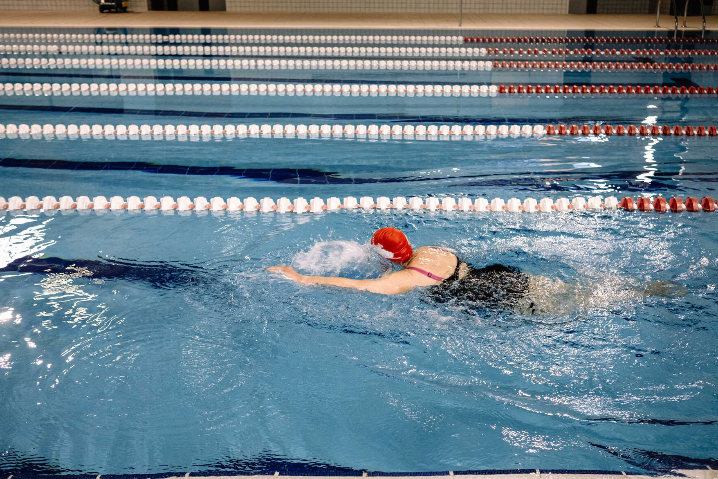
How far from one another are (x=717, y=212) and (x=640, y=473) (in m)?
3.09

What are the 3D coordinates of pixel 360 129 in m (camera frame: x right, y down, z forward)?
(0.02, -1.11, 7.02)

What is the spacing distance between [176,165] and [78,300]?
2418 mm

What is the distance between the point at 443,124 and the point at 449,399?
4.61 m

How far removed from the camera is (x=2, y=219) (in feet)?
16.1

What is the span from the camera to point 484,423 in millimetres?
2854

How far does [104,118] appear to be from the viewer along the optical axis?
739 cm

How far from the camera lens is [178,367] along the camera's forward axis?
3.27m

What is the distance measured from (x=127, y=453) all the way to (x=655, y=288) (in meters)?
2.81

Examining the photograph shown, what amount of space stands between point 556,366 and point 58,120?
19.9 feet

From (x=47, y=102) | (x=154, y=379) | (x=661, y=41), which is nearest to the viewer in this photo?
(x=154, y=379)

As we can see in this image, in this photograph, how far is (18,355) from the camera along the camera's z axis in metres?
3.34

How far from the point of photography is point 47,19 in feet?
45.2

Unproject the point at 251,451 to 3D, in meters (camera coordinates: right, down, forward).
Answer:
(-0.42, 0.82, 2.70)

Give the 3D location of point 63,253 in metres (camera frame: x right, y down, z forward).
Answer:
(-1.88, 0.09, 4.43)

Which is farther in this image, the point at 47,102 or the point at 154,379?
the point at 47,102

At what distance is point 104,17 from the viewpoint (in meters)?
14.3

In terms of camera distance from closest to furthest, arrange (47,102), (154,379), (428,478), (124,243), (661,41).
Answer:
(428,478) → (154,379) → (124,243) → (47,102) → (661,41)

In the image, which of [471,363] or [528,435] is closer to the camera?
[528,435]

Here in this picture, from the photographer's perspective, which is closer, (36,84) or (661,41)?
(36,84)

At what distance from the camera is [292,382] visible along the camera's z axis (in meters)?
3.18

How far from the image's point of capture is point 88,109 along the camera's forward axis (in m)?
7.74

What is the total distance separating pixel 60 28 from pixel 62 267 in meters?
9.79
